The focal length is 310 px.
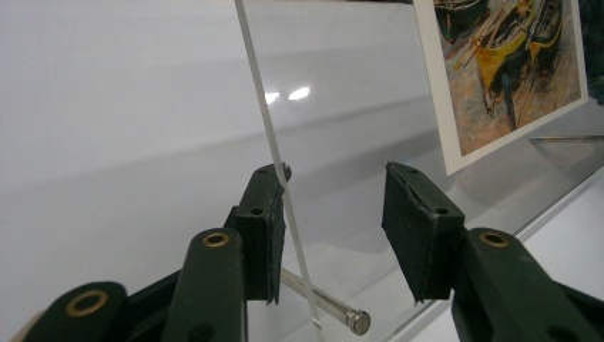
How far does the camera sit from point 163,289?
0.07 metres

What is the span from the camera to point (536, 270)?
0.06m

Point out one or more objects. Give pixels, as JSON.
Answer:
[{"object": "metal pin", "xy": [324, 304]}]

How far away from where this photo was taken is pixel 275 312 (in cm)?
14.3

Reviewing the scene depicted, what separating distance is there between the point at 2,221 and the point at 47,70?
13.2 cm

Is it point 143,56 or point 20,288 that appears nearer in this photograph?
point 20,288

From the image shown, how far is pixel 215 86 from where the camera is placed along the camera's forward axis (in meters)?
0.25

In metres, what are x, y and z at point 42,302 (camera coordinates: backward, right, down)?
(-0.126, -0.107, 0.054)

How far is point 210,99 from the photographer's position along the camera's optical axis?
24.0cm

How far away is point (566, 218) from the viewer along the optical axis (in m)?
0.24

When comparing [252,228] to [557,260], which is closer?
[252,228]

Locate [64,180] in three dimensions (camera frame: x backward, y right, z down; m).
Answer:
(-0.166, -0.128, 0.005)

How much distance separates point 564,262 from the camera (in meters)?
0.20

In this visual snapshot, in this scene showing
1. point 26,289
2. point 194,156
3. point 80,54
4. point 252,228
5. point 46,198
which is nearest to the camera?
point 252,228

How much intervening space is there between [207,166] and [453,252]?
0.507 feet

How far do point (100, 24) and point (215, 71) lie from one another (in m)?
0.12

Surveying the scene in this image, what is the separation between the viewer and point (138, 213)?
0.533 feet
